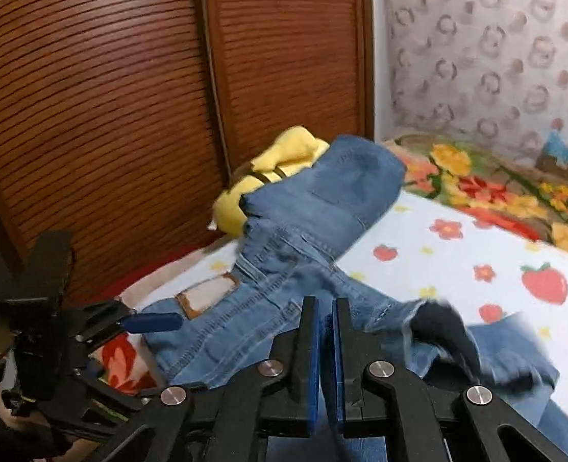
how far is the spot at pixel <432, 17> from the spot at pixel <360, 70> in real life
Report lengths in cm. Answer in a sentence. Measured in 3D, the distance from the spot at pixel <360, 70> to the spot at pixel <432, 17> is 99.1 centimetres.
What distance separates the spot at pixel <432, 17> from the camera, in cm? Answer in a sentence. The distance between the lens and the spot at pixel <432, 17> is 159.7 centimetres.
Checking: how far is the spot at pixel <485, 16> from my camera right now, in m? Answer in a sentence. Seen from the camera, the spot at pixel <485, 16> lies at a depth of 1.341 metres.
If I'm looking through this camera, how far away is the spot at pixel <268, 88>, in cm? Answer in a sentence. The camera sees the spot at pixel <268, 88> at a depth of 98.3 centimetres.
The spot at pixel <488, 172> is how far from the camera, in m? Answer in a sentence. The range from the camera to the spot at pixel <488, 172> is 1.095 metres.
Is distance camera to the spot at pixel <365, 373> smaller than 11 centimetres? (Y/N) Y.
